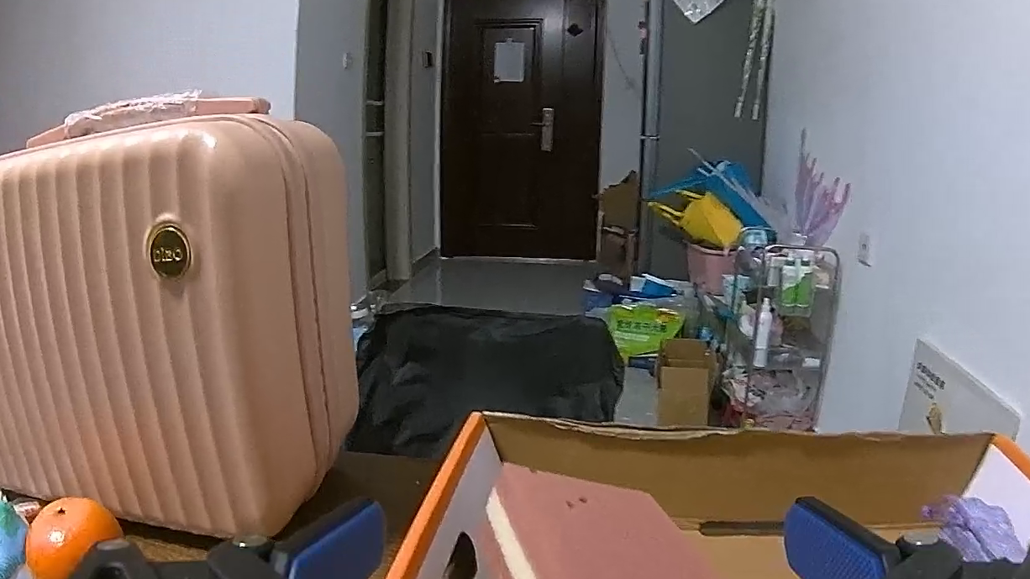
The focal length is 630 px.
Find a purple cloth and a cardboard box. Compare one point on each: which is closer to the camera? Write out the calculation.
Purple cloth: at (979, 528), depth: about 25.2 cm
Cardboard box: at (685, 373), depth: about 201.0 cm
Depths: 25.2 < 201.0
Closer: purple cloth
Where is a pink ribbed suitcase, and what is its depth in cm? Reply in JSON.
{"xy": [144, 293], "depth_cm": 25.4}
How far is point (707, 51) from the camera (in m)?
2.570
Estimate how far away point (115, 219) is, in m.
0.240
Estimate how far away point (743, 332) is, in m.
2.047
